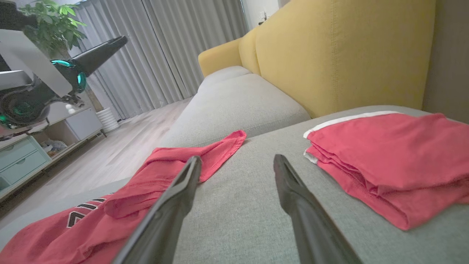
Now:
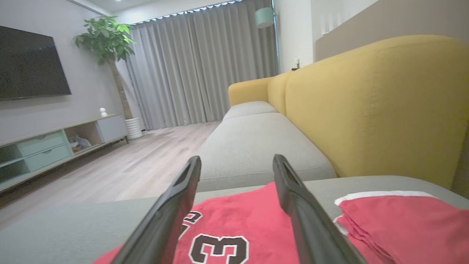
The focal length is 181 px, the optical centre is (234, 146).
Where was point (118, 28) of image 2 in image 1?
[60, 11]
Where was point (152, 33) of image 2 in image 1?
[101, 11]
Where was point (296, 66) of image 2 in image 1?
[264, 20]
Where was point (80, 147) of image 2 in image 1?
[55, 150]
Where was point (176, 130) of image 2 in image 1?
[154, 113]
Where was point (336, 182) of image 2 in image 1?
[308, 123]
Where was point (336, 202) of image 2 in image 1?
[304, 135]
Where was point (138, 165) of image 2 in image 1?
[121, 155]
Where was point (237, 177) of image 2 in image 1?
[216, 140]
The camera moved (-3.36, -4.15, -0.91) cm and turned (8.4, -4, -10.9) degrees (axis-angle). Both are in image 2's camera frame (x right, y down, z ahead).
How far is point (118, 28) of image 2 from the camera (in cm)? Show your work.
Same point in image 1: (60, 11)
Lens distortion: too large to triangulate
Depth ≈ 276.9 cm
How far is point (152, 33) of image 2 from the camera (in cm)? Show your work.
Same point in image 1: (101, 11)
Lens distortion: too large to triangulate
Depth ≈ 330.6 cm
